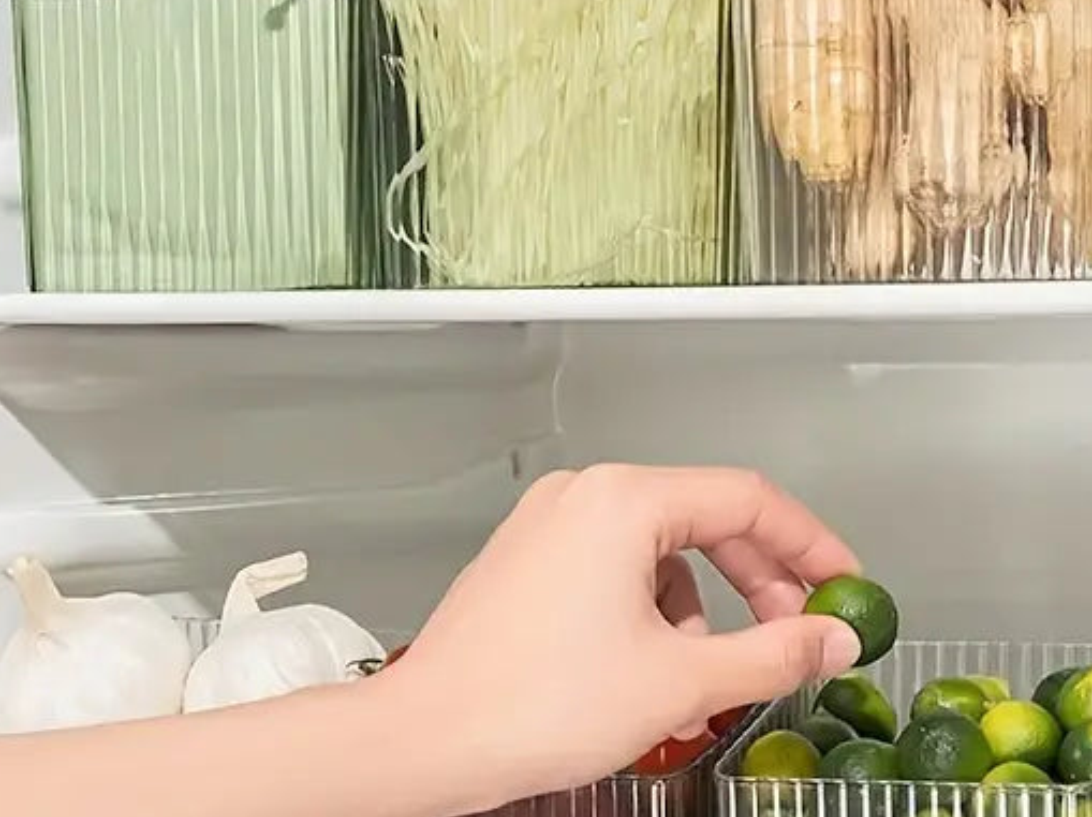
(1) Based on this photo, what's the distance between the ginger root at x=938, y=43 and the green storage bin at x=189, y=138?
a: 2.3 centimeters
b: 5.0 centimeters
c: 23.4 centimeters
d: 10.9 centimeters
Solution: c
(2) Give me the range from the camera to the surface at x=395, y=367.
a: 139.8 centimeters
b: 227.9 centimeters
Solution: a
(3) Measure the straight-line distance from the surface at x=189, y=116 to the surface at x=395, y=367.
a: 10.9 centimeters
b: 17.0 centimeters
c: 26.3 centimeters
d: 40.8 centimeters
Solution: c
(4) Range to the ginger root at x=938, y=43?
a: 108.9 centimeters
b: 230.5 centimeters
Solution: a
